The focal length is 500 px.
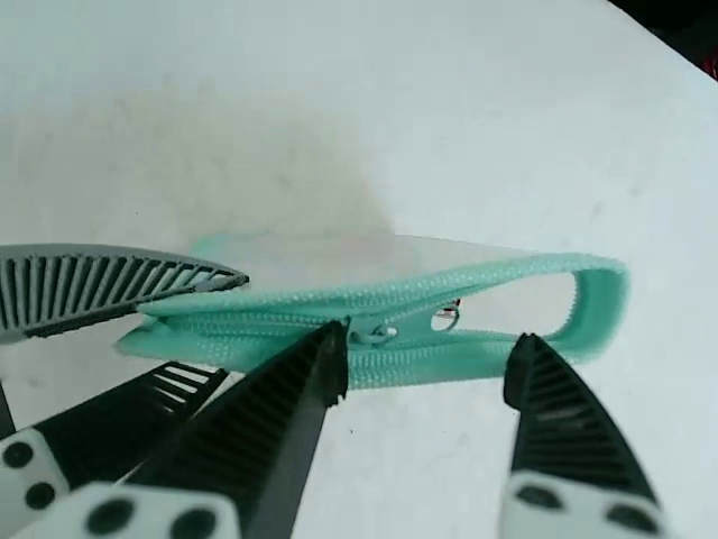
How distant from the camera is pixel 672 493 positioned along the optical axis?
309 millimetres

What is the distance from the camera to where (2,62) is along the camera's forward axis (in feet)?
0.900

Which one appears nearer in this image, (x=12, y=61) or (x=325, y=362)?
(x=325, y=362)

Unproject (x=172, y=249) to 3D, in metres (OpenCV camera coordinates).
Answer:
(-0.109, -0.011, 0.280)

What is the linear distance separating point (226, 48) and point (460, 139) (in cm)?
14.3

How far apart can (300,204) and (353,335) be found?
15.1cm

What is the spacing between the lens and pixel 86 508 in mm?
74

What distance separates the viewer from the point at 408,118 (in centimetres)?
29.5

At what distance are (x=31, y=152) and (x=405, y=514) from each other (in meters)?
0.290

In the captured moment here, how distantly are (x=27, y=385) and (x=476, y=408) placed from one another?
0.248 metres

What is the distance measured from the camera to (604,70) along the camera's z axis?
30.8cm

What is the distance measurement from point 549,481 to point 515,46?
0.283 metres

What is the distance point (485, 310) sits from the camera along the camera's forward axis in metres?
0.296

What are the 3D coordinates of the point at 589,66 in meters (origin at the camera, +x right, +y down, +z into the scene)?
(0.133, -0.123, 0.307)

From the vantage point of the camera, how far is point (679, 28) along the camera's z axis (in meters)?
0.312

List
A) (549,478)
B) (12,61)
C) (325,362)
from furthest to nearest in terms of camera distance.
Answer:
(12,61)
(325,362)
(549,478)

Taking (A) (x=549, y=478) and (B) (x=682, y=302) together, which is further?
(B) (x=682, y=302)

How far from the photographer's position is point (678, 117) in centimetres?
31.2

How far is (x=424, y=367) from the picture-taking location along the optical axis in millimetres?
148

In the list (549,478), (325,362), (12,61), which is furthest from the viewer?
(12,61)

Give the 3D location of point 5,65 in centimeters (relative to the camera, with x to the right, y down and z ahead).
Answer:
(-19.9, -11.2, 27.4)

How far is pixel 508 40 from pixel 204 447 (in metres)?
0.292

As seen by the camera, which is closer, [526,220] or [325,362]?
[325,362]
